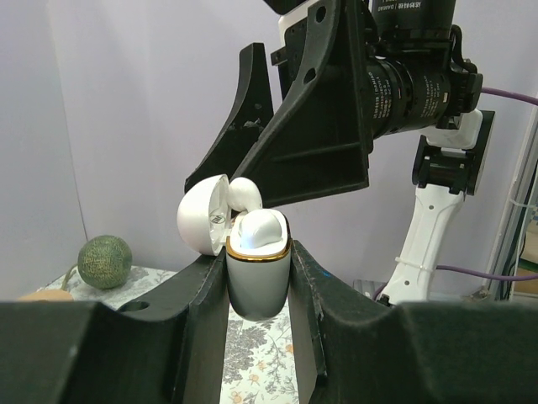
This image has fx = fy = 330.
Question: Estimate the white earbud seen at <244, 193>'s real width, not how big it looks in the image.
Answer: About 1.4 cm.

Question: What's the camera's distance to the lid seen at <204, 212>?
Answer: Approximately 11.2 cm.

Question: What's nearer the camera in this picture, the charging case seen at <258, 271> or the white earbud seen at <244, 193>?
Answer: Closer: the charging case

